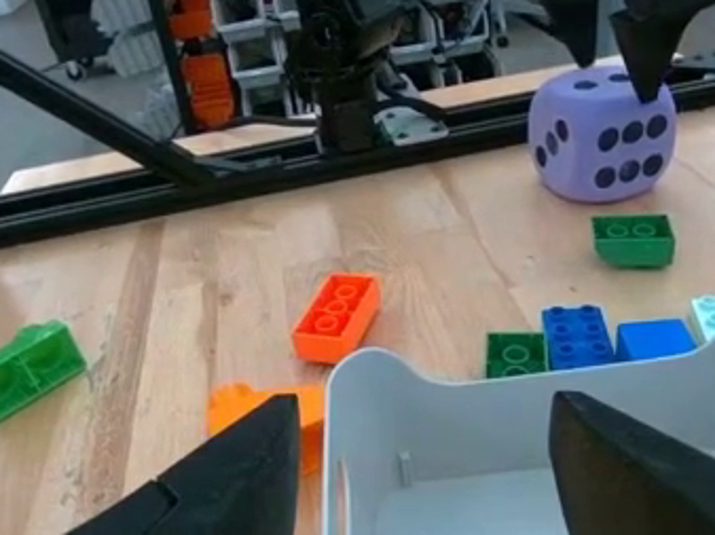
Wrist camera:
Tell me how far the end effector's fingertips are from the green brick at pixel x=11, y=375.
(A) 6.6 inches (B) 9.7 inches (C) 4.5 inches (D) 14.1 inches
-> (D)
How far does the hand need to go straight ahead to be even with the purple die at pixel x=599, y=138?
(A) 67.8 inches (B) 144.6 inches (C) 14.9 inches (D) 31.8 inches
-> (C)
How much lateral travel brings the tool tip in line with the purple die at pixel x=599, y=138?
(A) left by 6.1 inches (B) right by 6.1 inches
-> (B)
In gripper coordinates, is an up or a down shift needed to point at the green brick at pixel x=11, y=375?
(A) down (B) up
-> (A)
